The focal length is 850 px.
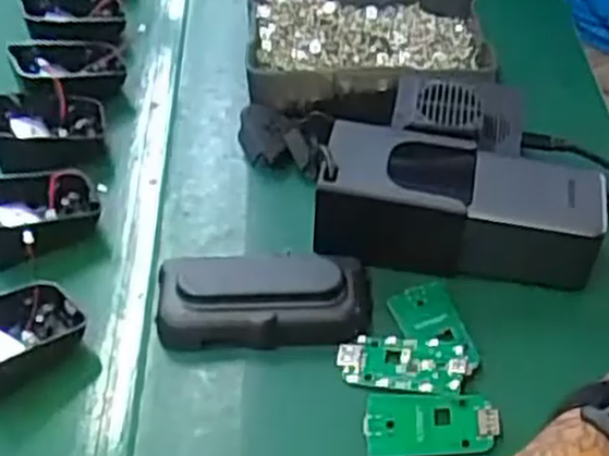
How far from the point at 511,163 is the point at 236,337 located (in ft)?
0.585

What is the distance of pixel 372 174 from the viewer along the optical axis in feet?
1.480

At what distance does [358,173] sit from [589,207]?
0.125 meters

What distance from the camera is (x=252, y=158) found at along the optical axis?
545 mm

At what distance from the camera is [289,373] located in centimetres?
43.3

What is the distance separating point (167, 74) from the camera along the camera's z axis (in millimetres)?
652

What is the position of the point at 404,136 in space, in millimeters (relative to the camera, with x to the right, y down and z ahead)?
(56, -51, 476)

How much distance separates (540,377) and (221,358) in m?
0.163

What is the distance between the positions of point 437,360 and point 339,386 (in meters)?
0.052

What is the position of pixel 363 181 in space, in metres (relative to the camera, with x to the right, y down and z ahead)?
(0.031, -0.025, 0.448)

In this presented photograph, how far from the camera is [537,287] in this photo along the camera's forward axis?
1.537ft

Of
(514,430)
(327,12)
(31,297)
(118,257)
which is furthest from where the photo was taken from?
(327,12)

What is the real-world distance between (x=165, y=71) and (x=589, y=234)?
35.1 centimetres

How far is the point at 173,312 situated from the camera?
17.34 inches

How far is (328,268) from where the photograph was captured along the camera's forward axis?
450mm

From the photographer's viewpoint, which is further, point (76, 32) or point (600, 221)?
point (76, 32)

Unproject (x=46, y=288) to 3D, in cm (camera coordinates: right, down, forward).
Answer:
(-13.2, 3.2, 46.6)

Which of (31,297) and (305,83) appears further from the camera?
(305,83)

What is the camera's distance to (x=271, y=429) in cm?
41.3

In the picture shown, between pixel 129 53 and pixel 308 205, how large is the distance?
0.694 ft

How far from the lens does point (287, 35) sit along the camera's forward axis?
0.600m

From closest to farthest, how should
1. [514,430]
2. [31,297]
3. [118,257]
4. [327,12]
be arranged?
[514,430], [31,297], [118,257], [327,12]

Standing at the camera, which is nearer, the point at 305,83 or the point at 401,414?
the point at 401,414
